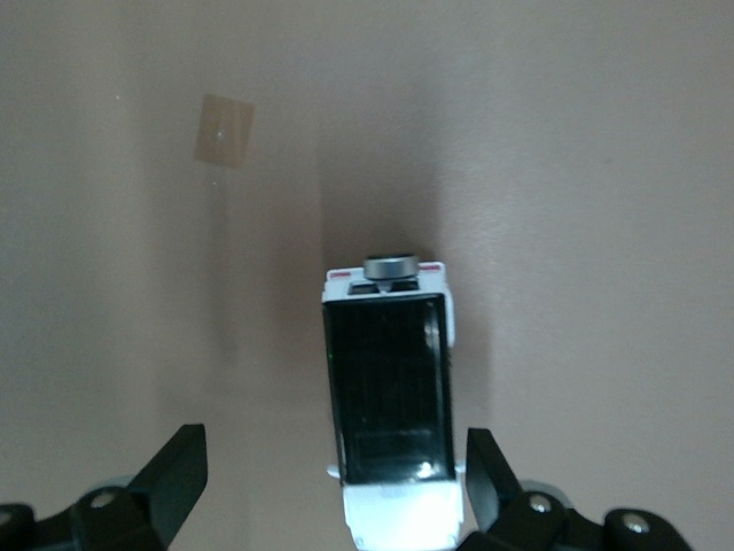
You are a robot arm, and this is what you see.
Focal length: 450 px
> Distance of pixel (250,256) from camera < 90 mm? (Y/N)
N.
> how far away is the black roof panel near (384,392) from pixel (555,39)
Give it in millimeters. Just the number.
161
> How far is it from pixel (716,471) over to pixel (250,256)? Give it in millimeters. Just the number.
241
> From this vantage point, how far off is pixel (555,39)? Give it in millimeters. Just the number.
186
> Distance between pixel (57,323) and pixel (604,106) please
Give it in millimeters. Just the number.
269
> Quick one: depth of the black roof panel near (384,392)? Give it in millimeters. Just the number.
152
